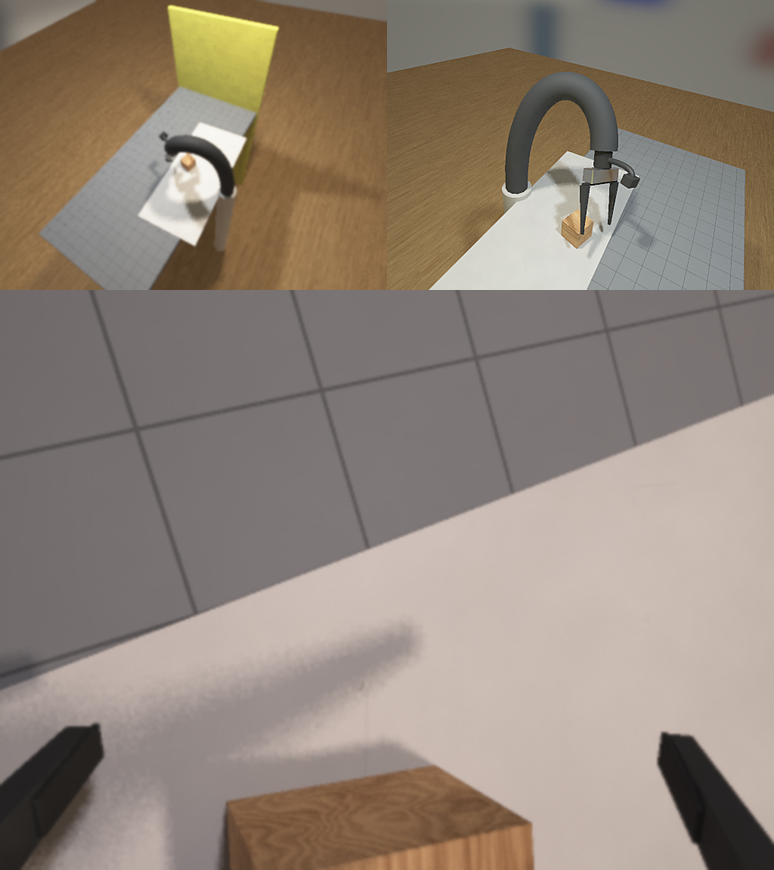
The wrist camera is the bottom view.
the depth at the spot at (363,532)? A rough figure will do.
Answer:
Estimated at 8 in.
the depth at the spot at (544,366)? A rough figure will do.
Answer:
Estimated at 9 in.
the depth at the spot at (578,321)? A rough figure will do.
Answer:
Estimated at 9 in.
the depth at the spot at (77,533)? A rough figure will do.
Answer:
Estimated at 8 in.
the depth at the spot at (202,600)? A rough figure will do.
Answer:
Estimated at 8 in.
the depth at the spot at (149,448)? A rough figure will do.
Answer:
Estimated at 8 in.
